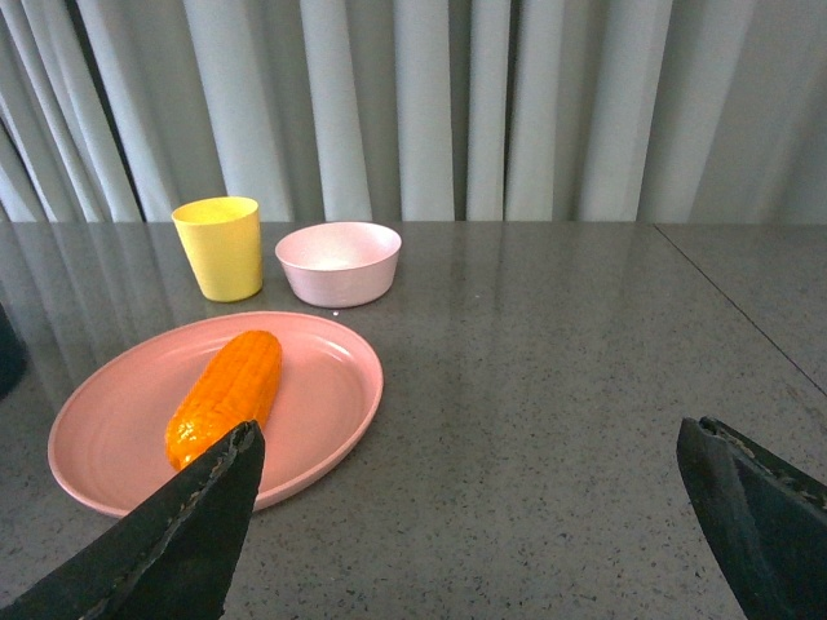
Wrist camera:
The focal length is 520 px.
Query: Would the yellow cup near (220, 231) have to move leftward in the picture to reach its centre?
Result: no
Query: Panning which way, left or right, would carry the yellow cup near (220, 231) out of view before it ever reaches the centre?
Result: right
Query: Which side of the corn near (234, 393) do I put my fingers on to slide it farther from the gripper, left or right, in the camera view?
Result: right
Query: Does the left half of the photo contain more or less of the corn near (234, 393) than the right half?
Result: more
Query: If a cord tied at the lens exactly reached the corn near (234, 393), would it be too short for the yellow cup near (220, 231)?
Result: yes
